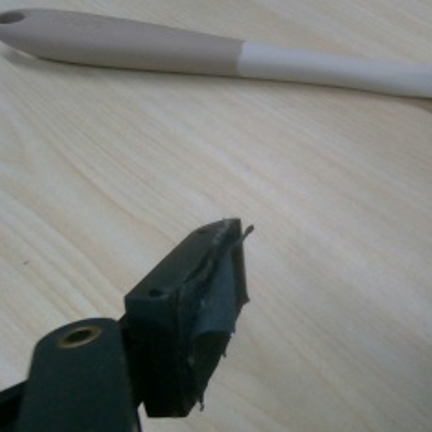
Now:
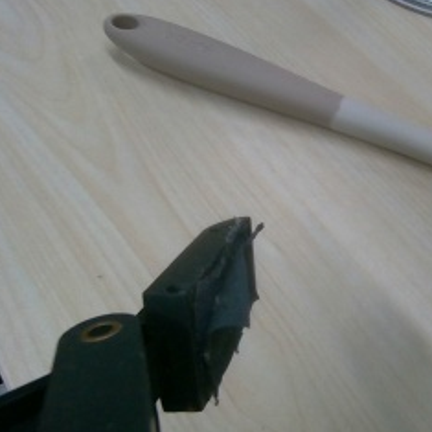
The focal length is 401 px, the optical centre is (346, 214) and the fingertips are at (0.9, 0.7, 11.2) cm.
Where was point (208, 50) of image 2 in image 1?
[99, 27]
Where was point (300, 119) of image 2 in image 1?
[207, 75]
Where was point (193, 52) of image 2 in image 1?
[84, 31]
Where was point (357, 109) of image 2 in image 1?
[259, 50]
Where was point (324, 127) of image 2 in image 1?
[234, 77]
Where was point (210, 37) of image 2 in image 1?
[99, 15]
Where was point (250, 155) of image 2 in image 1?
[165, 118]
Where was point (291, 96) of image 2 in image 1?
[191, 53]
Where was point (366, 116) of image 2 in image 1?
[269, 55]
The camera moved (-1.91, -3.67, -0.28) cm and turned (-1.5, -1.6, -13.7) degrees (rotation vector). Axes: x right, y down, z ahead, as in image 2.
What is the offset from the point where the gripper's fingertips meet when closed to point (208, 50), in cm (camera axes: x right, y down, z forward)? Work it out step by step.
Same point in image 1: (99, 27)
Lens distortion: small
Corrected for the turn = (99, 27) rotated by (1.5, 1.6, 13.7) degrees = (163, -35)
Disparity in y = -35 - 50 = -85 px
Pixels from centre = -35 - 214 = -249 px
Depth = (focal length × move down - pixels from centre × move ahead) / disparity = (401 × (-3.67) - (-249) × (-0.28)) / (-85) = (-1471.67 - 69.72) / (-85) = -1541.39 / (-85) = 18.1 cm
Right of the camera = (x - centre x) × depth / focal length = (208 - 346) × 18.1 / 401 = -6.2 cm
Down from the camera = (y - centre y) × depth / focal length = (50 - 214) × 18.1 / 401 = -7.4 cm
Offset = (right, down, depth) - fingertips = (-6.2, -7.4, 18.1) - (0.9, 0.7, 11.2) = (-7.1, -8.1, 6.9) cm
If I closed now, would that point be between the fingertips? no
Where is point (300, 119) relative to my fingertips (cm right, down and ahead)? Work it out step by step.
Same point in image 1: (207, 75)
Lens distortion: small
Corrected for the turn = (207, 75) rotated by (1.5, 1.6, 13.7) degrees = (256, 37)
Disparity in y = 37 - 119 = -82 px
Pixels from centre = 37 - 214 = -177 px
Depth = (focal length × move down - pixels from centre × move ahead) / disparity = (401 × (-3.67) - (-177) × (-0.28)) / (-82) = (-1471.67 - 49.56) / (-82) = -1521.23 / (-82) = 18.6 cm
Right of the camera = (x - centre x) × depth / focal length = (300 - 346) × 18.6 / 401 = -2.1 cm
Down from the camera = (y - centre y) × depth / focal length = (119 - 214) × 18.6 / 401 = -4.4 cm
Offset = (right, down, depth) - fingertips = (-2.1, -4.4, 18.6) - (0.9, 0.7, 11.2) = (-3.0, -5.1, 7.4) cm
If I closed now, would that point be between the fingertips? no
